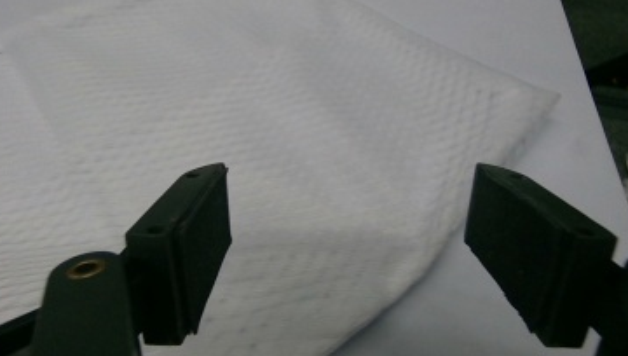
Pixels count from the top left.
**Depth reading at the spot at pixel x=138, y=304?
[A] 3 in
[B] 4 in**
[A] 3 in

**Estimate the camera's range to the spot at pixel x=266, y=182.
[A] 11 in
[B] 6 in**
[B] 6 in

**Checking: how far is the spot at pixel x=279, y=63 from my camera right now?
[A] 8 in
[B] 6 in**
[A] 8 in

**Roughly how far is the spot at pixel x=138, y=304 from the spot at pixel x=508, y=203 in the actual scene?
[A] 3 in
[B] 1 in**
[A] 3 in

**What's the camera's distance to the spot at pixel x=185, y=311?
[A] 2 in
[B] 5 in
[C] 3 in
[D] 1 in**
[C] 3 in

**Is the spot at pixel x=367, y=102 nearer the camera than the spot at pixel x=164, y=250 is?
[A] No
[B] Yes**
[A] No

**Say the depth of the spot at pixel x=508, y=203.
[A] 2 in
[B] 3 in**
[B] 3 in

